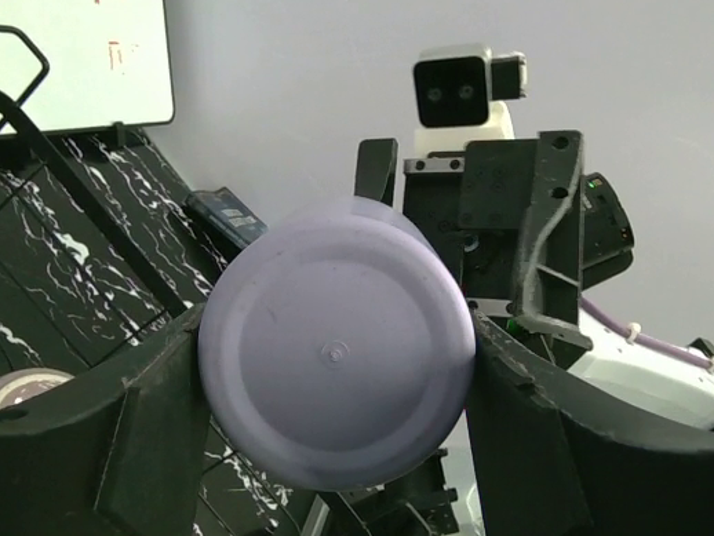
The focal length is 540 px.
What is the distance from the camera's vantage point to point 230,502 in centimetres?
51.7

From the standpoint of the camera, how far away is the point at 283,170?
2.739 ft

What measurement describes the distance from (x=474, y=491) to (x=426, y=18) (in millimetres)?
589

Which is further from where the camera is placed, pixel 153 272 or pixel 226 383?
pixel 153 272

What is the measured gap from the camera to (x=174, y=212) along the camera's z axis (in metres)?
0.71

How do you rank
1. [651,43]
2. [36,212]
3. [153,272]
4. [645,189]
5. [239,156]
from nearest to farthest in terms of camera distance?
1. [153,272]
2. [36,212]
3. [651,43]
4. [645,189]
5. [239,156]

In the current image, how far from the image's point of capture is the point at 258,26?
770 mm

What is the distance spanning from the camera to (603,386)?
0.44 metres

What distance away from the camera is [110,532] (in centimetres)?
7.5

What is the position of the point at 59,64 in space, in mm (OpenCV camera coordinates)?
(-325, -223, 570)

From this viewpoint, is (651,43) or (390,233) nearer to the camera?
(390,233)

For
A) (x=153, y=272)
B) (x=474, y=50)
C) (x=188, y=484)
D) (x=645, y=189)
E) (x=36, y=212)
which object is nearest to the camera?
(x=188, y=484)

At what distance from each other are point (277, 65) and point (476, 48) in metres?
0.55

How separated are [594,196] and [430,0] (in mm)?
494

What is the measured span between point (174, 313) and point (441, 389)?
0.998ft

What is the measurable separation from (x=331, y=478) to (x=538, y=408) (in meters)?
0.05

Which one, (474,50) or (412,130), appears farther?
(412,130)

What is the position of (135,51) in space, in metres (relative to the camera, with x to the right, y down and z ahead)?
(-0.294, -0.287, 0.695)

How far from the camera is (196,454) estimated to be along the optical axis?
11.7 centimetres

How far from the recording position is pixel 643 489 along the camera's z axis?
0.06m

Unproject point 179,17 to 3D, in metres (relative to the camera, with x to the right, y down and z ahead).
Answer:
(-0.266, -0.376, 0.785)

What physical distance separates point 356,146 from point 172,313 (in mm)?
489

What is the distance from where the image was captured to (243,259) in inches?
4.54
